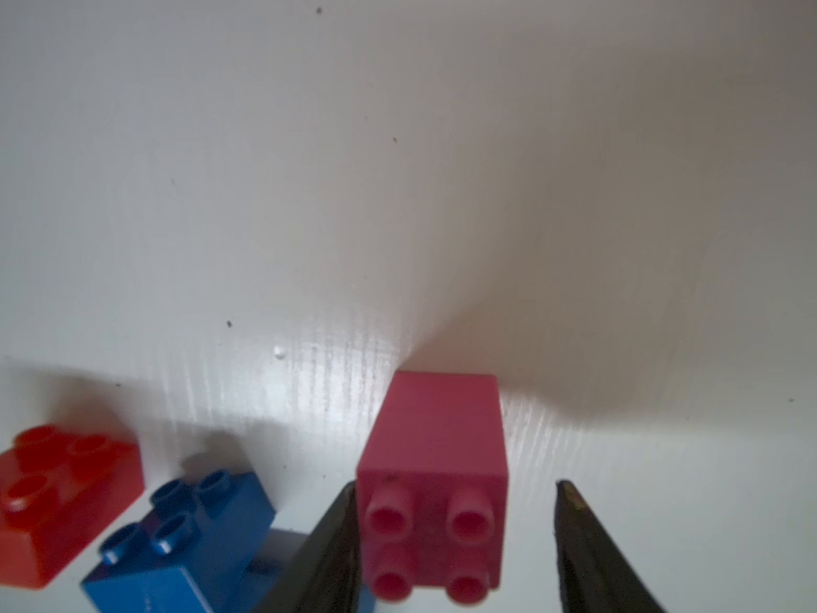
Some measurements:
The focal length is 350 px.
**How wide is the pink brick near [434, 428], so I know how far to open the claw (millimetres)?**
I'd estimate 31 millimetres.

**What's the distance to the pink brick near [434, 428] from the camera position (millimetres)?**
Approximately 83 millimetres.

